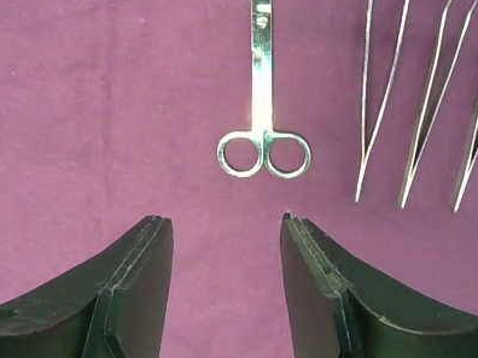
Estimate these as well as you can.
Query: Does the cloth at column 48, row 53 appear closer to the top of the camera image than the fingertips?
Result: Yes.
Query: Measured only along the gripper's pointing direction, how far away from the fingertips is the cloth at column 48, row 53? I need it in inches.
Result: 5.3in or so.
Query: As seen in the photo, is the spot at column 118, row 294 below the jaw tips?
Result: Yes.
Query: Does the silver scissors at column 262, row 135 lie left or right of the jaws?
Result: Right!
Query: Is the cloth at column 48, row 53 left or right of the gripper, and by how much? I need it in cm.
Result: I'd say 9.7cm to the left.
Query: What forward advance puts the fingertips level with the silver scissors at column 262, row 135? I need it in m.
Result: That'd be 0.101m.
